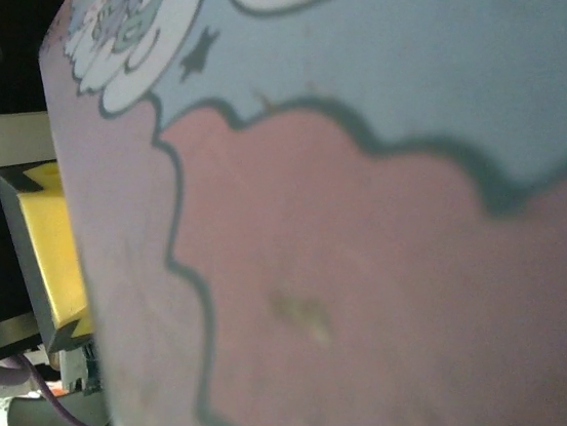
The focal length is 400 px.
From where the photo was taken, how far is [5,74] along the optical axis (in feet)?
0.436

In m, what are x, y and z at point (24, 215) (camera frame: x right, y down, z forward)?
(-0.063, 0.000, 0.095)

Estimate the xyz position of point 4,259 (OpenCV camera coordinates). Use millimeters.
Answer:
(-96, 16, 136)

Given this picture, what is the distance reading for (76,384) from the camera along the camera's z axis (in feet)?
3.189

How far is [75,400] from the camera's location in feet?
3.301

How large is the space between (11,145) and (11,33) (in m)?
0.040

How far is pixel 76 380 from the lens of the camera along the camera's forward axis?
37.84 inches

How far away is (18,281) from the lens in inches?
5.46

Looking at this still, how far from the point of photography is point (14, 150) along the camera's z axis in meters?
0.149

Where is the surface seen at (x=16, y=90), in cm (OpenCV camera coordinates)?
(-9.3, -4.3, 13.7)

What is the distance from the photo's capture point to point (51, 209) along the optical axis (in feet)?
0.310

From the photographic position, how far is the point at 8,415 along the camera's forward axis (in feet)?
3.148

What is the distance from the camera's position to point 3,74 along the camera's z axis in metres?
0.133
